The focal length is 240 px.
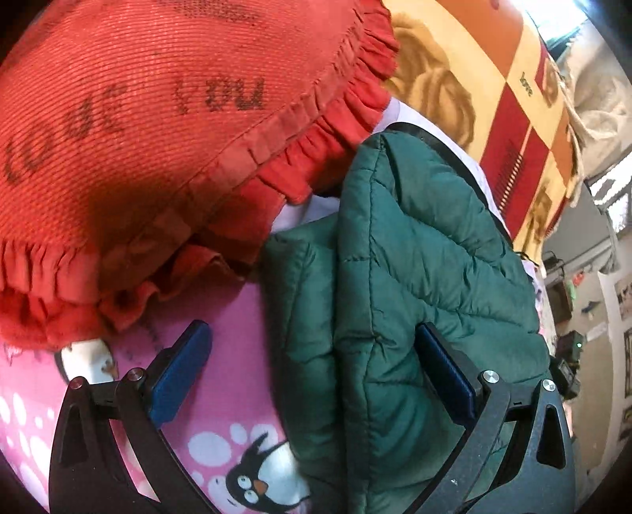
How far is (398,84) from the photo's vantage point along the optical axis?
190 millimetres

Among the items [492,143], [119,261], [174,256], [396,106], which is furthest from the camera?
[492,143]

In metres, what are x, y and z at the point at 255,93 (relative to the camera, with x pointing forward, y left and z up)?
(0.084, 0.025, 0.071)

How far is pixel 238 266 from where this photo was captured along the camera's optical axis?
0.378ft

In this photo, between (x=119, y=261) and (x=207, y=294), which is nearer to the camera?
(x=119, y=261)

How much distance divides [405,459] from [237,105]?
0.515 ft

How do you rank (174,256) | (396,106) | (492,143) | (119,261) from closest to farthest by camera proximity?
1. (119,261)
2. (174,256)
3. (396,106)
4. (492,143)

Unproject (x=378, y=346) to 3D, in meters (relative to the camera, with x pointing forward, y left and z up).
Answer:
(0.081, -0.023, -0.031)

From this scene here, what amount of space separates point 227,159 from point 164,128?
0.032 m

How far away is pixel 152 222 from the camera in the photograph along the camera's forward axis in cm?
7.6

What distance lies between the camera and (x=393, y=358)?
0.082 m

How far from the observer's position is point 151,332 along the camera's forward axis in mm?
88

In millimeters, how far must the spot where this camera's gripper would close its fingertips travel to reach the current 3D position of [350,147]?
123

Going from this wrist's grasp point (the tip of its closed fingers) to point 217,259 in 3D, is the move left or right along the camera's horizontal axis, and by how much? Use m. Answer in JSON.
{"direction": "left", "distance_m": 0.041}

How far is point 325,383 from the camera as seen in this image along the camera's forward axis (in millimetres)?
83

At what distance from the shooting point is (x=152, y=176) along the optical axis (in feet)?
0.224

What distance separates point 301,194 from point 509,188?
44.2 cm

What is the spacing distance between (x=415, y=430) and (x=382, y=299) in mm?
57

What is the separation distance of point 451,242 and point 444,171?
0.135ft

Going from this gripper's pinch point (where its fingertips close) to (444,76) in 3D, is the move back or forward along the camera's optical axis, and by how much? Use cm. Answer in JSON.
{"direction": "forward", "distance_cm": 6.8}

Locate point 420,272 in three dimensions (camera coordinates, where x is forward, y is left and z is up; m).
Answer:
(0.104, -0.049, -0.006)

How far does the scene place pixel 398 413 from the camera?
0.075m

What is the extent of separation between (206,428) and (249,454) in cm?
2.2

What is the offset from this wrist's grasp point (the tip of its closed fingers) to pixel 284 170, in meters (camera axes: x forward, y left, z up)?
(0.013, 0.018, 0.090)

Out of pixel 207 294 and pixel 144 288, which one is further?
pixel 207 294

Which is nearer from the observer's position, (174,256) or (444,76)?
(174,256)

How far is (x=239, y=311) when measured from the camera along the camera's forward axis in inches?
4.55
